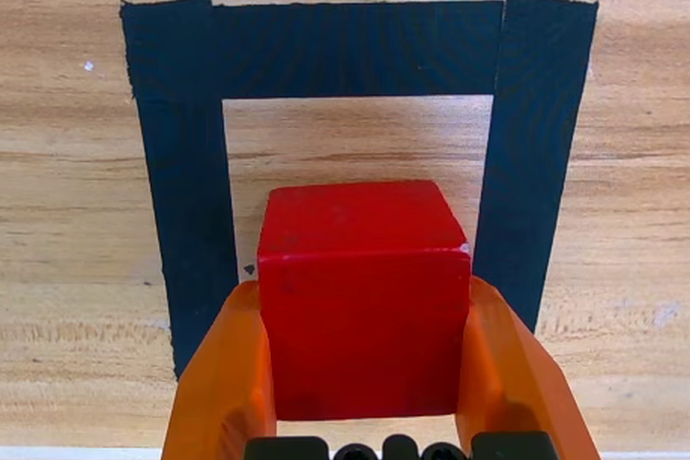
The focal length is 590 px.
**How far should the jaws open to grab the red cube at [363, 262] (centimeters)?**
A gripper closing on the red cube at [363, 262] needs an opening of about 3.9 cm.

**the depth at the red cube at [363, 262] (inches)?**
The z-distance from the camera to the red cube at [363, 262] is 4.2 in.

